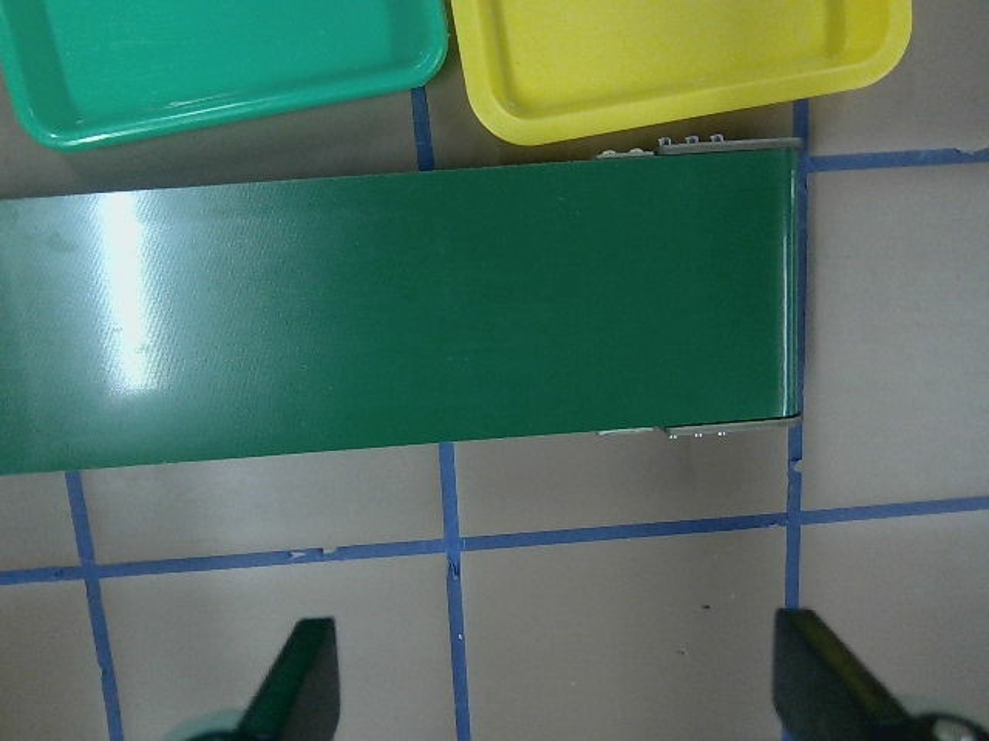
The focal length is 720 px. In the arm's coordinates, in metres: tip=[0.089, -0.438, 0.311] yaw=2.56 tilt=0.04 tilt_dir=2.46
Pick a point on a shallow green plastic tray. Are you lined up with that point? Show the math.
Shallow green plastic tray: at (101, 70)
Going straight down, the gripper lands at: (501, 423)
Offset right in the picture ≈ -0.231 m
Offset up in the picture ≈ 0.211 m
Picture right, in the arm's axes = (cos(yaw), sin(yaw)) = (cos(2.56), sin(2.56)) = (-0.836, 0.549)
Picture up, in the arm's axes = (-sin(yaw), cos(yaw)) = (-0.549, -0.836)
Move = offset right × picture right + offset up × picture up = -0.231 × (-0.836, 0.549) + 0.211 × (-0.549, -0.836) = (0.077, -0.303) m
New position = tip + move = (0.089, -0.438) + (0.077, -0.303) = (0.166, -0.741) m
Length of the move = √(0.077² + (-0.303)²) = 0.313 m
Lined up (within 0.02 m)? 0.313 ≥ 0.02, so no
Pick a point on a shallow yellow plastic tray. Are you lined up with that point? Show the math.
Shallow yellow plastic tray: at (558, 70)
Going straight down, the gripper lands at: (501, 423)
Offset right in the picture ≈ 0.043 m
Offset up in the picture ≈ 0.206 m
Picture right, in the arm's axes = (cos(yaw), sin(yaw)) = (cos(2.56), sin(2.56)) = (-0.836, 0.549)
Picture up, in the arm's axes = (-sin(yaw), cos(yaw)) = (-0.549, -0.836)
Move = offset right × picture right + offset up × picture up = 0.043 × (-0.836, 0.549) + 0.206 × (-0.549, -0.836) = (-0.149, -0.149) m
New position = tip + move = (0.089, -0.438) + (-0.149, -0.149) = (-0.060, -0.587) m
Length of the move = √((-0.149)² + (-0.149)²) = 0.211 m
Lined up (within 0.02 m)? 0.211 ≥ 0.02, so no
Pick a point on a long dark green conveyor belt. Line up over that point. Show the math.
Long dark green conveyor belt: at (606, 294)
Going straight down, the gripper lands at: (501, 423)
Offset right in the picture ≈ 0.060 m
Offset up in the picture ≈ 0.071 m
Picture right, in the arm's axes = (cos(yaw), sin(yaw)) = (cos(2.56), sin(2.56)) = (-0.836, 0.549)
Picture up, in the arm's axes = (-sin(yaw), cos(yaw)) = (-0.549, -0.836)
Move = offset right × picture right + offset up × picture up = 0.060 × (-0.836, 0.549) + 0.071 × (-0.549, -0.836) = (-0.089, -0.026) m
New position = tip + move = (0.089, -0.438) + (-0.089, -0.026) = (0.000, -0.464) m
Length of the move = √((-0.089)² + (-0.026)²) = 0.093 m
Lined up already (within 0.02 m)? 0.093 ≥ 0.02, so no
